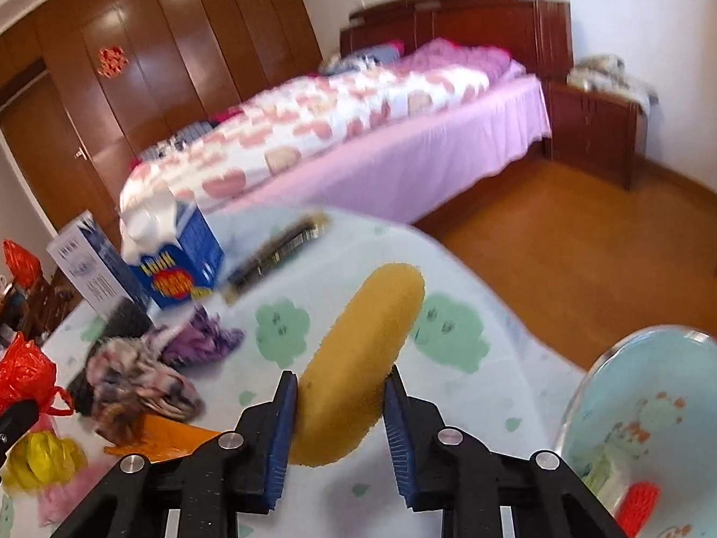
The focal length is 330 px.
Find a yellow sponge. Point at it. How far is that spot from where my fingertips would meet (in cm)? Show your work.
Where the fingertips would meet: pixel (337, 386), depth ≈ 12.9 cm
Yellow sponge: pixel (340, 389), depth ≈ 10.2 cm
Forward = object depth − fingertip depth = 10.2 − 12.9 = -2.7 cm
Right of the fingertips ≈ 0.1 cm
Down from the fingertips ≈ -0.7 cm
Total distance = √(forward² + right² + down²) = √((-2.7)² + 0.1² + (-0.7)²) = 2.8 cm
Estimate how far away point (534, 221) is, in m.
1.150
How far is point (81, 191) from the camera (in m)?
2.643
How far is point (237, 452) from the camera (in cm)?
7.1
